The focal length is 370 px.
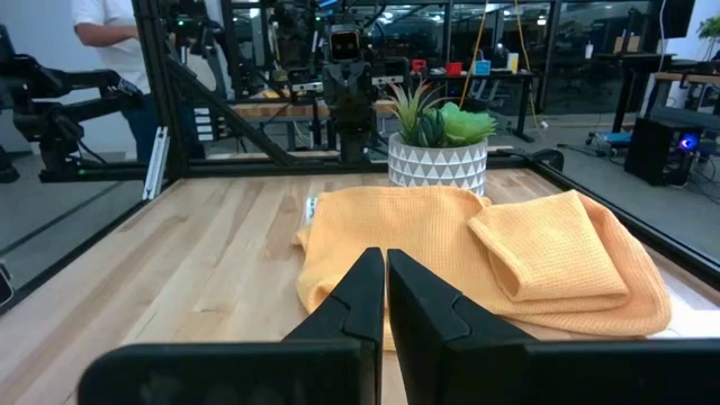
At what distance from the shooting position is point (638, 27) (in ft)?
10.97

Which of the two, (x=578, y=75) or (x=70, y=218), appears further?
(x=578, y=75)

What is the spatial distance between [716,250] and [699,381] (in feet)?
8.36

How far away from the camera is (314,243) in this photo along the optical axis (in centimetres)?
43.5

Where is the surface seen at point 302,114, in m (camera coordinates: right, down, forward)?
(-0.255, -0.402, 1.702)

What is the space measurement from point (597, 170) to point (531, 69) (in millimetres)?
1402

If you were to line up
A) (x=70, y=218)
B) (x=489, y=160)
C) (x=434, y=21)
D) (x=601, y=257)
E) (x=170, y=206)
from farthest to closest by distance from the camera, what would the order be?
(x=434, y=21) → (x=70, y=218) → (x=489, y=160) → (x=170, y=206) → (x=601, y=257)

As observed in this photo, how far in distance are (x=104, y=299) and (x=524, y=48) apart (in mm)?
4151

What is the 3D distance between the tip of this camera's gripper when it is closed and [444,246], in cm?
28.3

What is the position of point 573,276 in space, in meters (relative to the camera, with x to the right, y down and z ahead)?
(0.188, 0.065, 0.316)

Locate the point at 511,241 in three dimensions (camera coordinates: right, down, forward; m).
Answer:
(0.146, 0.038, 0.346)

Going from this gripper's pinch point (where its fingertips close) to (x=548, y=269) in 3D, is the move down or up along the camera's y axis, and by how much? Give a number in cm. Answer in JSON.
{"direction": "down", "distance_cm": 4.1}

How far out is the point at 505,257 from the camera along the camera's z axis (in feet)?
1.07

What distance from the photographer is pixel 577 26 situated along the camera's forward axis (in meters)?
3.75

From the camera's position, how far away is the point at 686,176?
2.68m

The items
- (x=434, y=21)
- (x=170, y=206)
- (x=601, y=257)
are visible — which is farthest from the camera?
(x=434, y=21)

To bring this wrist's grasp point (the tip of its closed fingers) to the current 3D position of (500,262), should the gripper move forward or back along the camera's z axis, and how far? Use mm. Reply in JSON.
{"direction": "forward", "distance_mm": 233}

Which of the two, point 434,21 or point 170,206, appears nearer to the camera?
point 170,206

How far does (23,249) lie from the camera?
2186mm

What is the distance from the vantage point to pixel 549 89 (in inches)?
156.83

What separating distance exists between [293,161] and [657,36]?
156.18 inches

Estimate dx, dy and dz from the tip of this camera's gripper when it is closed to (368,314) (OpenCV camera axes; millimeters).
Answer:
(-8, 2, -42)

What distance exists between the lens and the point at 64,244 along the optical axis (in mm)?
2224

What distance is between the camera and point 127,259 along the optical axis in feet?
1.50

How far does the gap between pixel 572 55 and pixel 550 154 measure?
3914 mm

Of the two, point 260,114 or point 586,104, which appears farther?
point 586,104

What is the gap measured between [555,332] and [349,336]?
332mm
